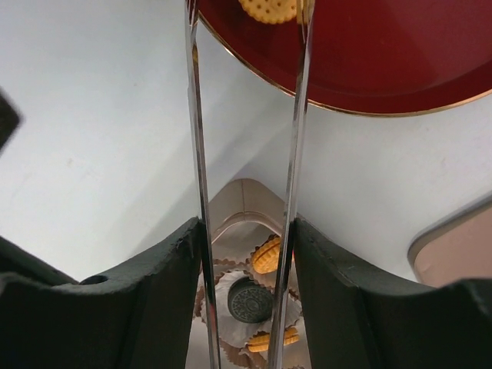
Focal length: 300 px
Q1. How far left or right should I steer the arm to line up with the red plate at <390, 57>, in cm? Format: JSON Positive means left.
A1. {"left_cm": -9.5}

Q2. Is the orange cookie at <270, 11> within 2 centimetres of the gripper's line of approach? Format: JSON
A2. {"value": false}

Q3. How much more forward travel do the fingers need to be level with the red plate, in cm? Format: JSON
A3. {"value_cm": 11.1}

